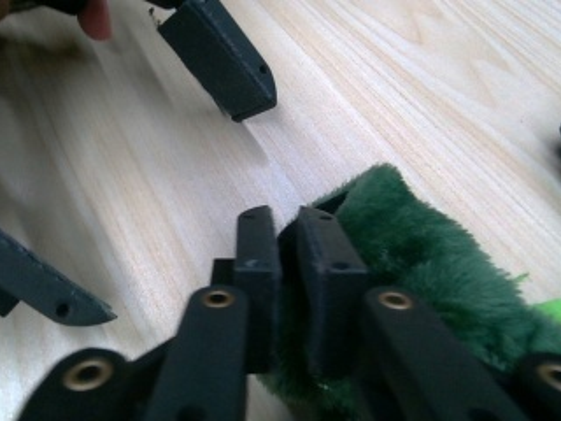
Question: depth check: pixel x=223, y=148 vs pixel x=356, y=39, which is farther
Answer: Pixel x=356, y=39.

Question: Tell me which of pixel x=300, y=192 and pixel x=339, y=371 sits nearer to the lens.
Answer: Pixel x=339, y=371.

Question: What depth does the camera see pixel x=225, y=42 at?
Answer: About 4.5 inches.

